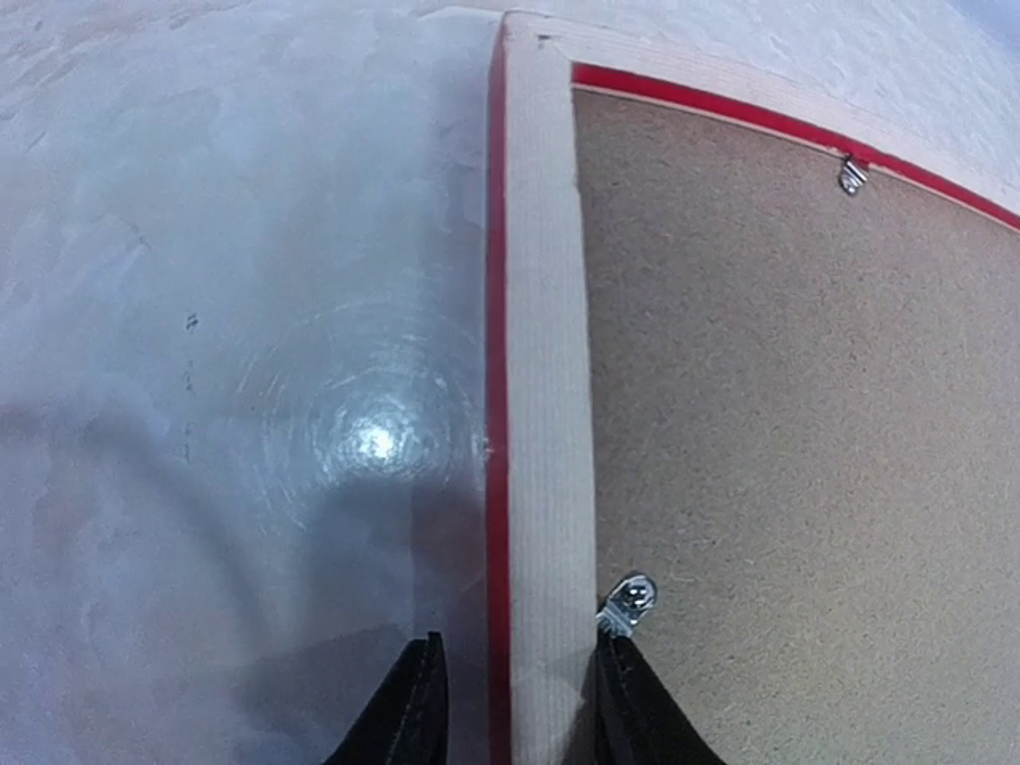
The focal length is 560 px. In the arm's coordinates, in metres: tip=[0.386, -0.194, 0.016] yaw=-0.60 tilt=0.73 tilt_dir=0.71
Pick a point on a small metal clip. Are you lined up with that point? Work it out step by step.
Small metal clip: pixel (631, 598)
Where the gripper would land if lowered straight down: (518, 662)
Offset right in the image ≈ 0.025 m
Offset up in the image ≈ 0.010 m
Image right, in the arm's axes = (cos(yaw), sin(yaw)) = (cos(-0.60), sin(-0.60)) = (0.825, -0.565)
Image up, in the arm's axes = (-sin(yaw), cos(yaw)) = (0.565, 0.825)
Move = offset right × image right + offset up × image up = 0.025 × (0.825, -0.565) + 0.010 × (0.565, 0.825) = (0.026, -0.006) m
Target = tip + move = (0.386, -0.194) + (0.026, -0.006) = (0.412, -0.200) m
Length of the move = √(0.026² + (-0.006)²) = 0.027 m
Lined up (within 0.02 m)? 0.027 ≥ 0.02, so no
